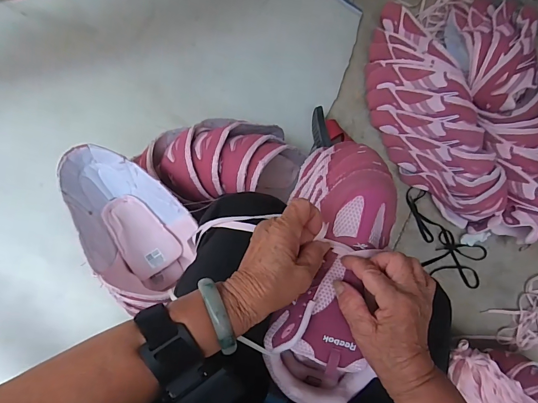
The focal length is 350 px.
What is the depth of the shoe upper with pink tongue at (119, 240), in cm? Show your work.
Edge pixels: (63, 154), (176, 283)
Physical size ~ 26.8 cm
Size in the image = sqrt((176 - 63)**2 + (283 - 154)**2) = 171 px
Depth = focal length * physical size / size in the image = 350 * 26.8 / 171 = 54.9 cm
